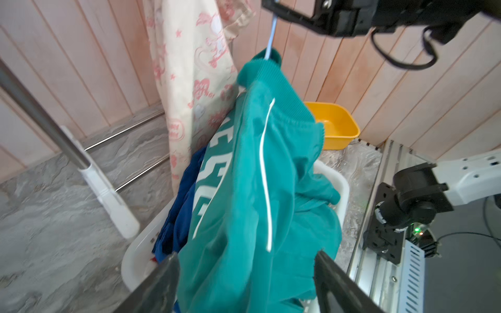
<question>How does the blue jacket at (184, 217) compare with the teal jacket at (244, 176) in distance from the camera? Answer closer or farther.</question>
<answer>Farther.</answer>
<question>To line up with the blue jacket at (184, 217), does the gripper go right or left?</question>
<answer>Left.</answer>
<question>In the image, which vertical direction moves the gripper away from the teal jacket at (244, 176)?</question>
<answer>Down.</answer>
